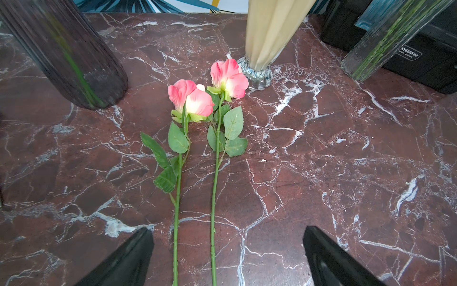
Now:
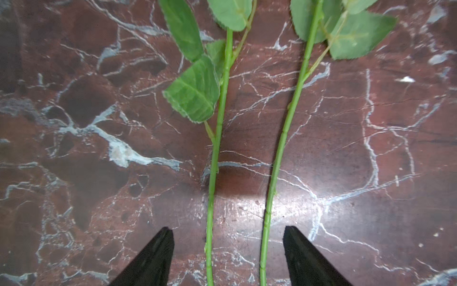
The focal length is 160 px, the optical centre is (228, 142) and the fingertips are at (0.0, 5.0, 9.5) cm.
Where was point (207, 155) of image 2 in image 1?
[172, 216]
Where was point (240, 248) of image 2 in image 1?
[197, 278]
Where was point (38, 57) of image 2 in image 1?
[68, 177]
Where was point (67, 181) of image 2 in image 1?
[66, 259]
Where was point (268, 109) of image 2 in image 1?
[204, 184]
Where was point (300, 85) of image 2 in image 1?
[217, 169]
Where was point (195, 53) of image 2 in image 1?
[165, 164]
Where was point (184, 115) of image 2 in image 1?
[161, 189]
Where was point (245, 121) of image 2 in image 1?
[192, 192]
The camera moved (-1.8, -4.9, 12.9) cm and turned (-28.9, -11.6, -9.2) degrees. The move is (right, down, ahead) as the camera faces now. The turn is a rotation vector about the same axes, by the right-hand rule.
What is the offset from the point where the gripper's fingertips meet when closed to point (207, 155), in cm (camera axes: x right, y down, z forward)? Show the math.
Same point in image 1: (172, 216)
Lens distortion: small, but non-square pixels can throw off triangulation
Estimated depth ~ 14.3 cm
Right of the camera = (x - centre x) * depth / focal length = (207 - 228) * 14.3 / 160 = -1.9 cm
Down from the camera = (y - centre y) * depth / focal length = (155 - 142) * 14.3 / 160 = 1.2 cm
Offset = (right, down, depth) - fingertips = (-1.9, 1.2, 14.3) - (0.0, 5.0, 9.5) = (-1.9, -3.8, 4.8) cm
Between the fingers? no
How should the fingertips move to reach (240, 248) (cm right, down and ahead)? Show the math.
Same point in image 1: (197, 278)
Lens distortion: small
Corrected for the turn = (197, 278) rotated by (28.9, 11.6, 9.2) degrees = (223, 171)
Shift in y = 171 - 248 = -77 px
Pixels from centre = 171 - 142 = 29 px
Depth = (focal length * move down - pixels from centre * move ahead) / shift = (160 * (-4.9) - 29 * 12.9) / (-77) = (-784 - 374.1) / (-77) = -1158.1 / (-77) = 15.0 cm
Right of the camera ~ 1.1 cm
Down from the camera ~ 9.3 cm
Offset = (right, down, depth) - fingertips = (1.1, 9.3, 15.0) - (0.0, 5.0, 9.5) = (1.1, 4.3, 5.5) cm
Between the fingers? no
